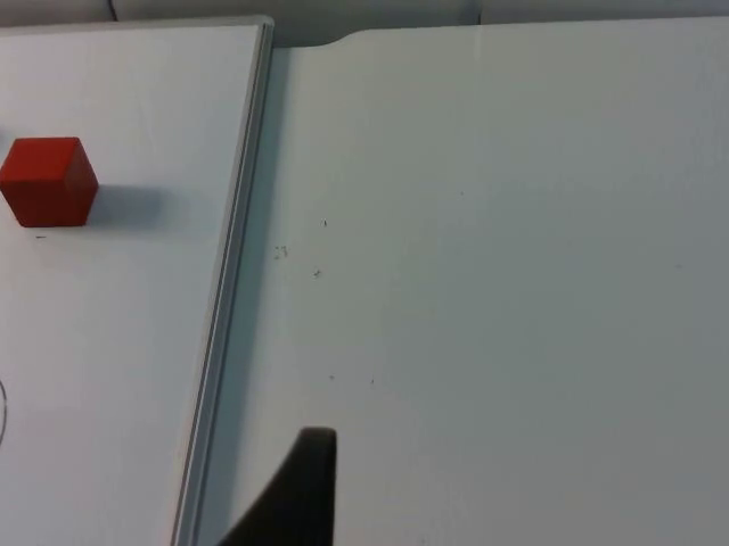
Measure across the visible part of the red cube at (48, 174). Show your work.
Physical size ≈ 6.7 cm
Edges: (48, 138), (48, 226)
Size in pixels = 226 - 138 = 88 px
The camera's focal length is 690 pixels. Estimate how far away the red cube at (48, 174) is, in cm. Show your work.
Distance = focal length × physical size / size in pixels = 690 × 6.7 / 88 = 52.5 cm
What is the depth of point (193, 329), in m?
0.476
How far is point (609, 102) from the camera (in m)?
0.624
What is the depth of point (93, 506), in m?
0.399
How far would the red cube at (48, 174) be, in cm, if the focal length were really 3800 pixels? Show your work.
Distance = focal length × physical size / size in pixels = 3800 × 6.7 / 88 = 289.3 cm
